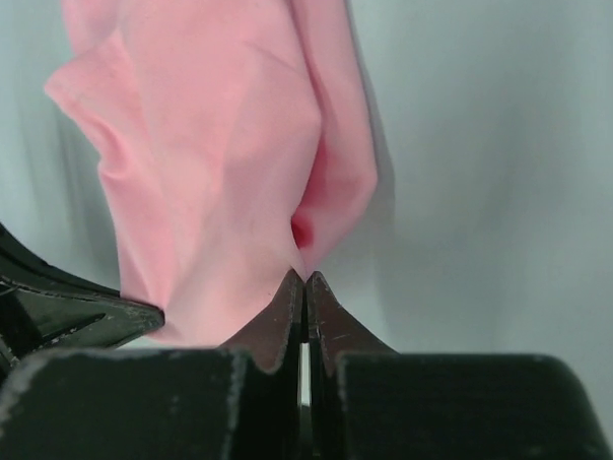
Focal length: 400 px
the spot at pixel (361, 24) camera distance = 6.5 inches
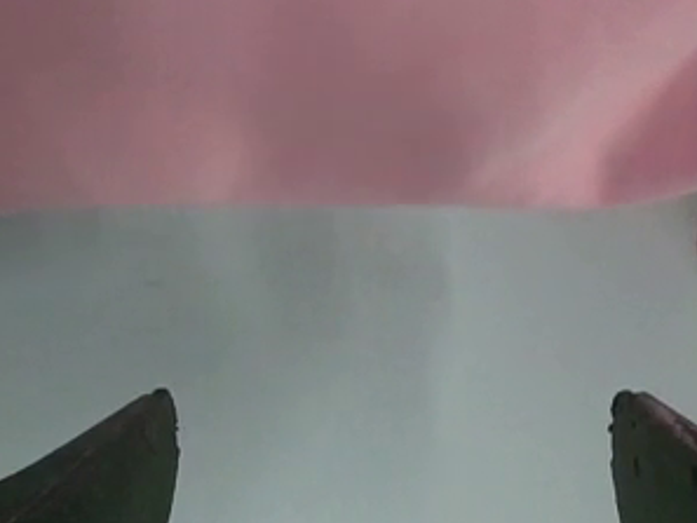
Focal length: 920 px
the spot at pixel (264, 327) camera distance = 7.4 inches
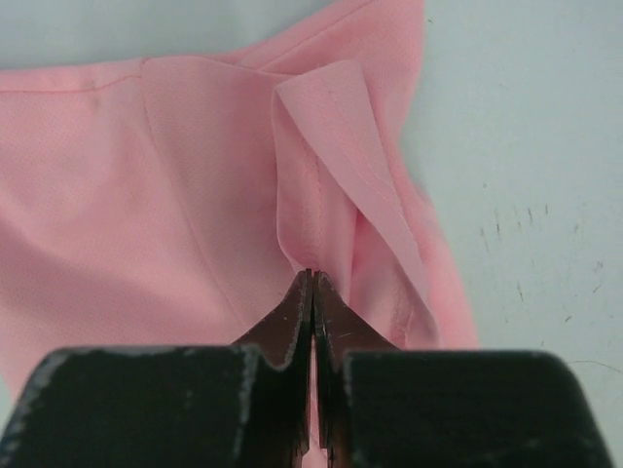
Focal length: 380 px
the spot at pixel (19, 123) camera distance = 6.1 inches
